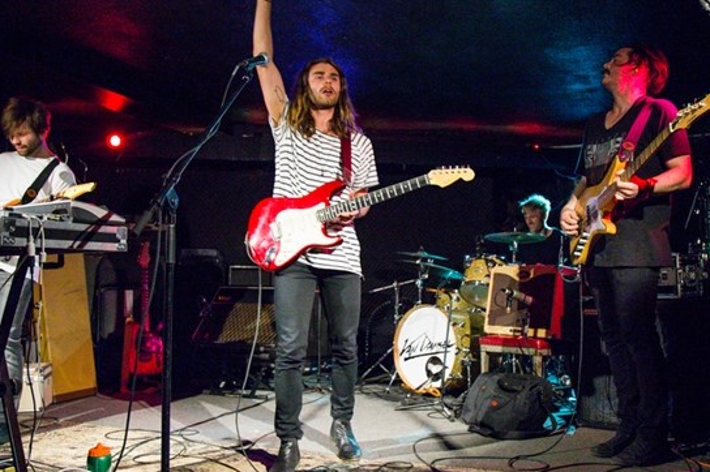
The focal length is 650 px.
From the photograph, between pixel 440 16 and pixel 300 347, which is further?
pixel 440 16

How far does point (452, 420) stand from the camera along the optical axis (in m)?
5.19

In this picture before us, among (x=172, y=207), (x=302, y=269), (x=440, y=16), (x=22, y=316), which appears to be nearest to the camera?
(x=172, y=207)

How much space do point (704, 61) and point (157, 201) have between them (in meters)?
6.24

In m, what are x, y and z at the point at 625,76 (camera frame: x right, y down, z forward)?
(1.60, -0.95, 3.85)

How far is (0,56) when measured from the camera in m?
6.15

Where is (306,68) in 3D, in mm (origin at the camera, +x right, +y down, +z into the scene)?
(-276, -945, 3653)

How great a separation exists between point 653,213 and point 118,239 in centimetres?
282

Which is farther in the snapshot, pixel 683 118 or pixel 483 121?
pixel 483 121

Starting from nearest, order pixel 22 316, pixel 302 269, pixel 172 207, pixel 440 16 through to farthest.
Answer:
pixel 172 207 → pixel 302 269 → pixel 22 316 → pixel 440 16

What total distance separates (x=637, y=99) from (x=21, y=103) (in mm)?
3908

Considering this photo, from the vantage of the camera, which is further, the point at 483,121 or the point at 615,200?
the point at 483,121

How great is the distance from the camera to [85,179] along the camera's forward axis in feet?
29.4

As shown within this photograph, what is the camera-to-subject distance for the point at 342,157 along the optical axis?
11.7ft

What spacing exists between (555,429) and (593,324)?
86cm

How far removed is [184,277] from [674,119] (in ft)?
21.4

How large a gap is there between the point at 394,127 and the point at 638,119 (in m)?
5.97

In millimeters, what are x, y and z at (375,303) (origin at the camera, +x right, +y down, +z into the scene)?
(287, 950, 9276)

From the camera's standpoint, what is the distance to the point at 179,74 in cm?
727

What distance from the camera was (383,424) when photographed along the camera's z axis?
5013 mm

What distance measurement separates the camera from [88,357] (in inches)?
258

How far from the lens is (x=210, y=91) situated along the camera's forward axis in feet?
26.1

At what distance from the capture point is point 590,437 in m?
4.45
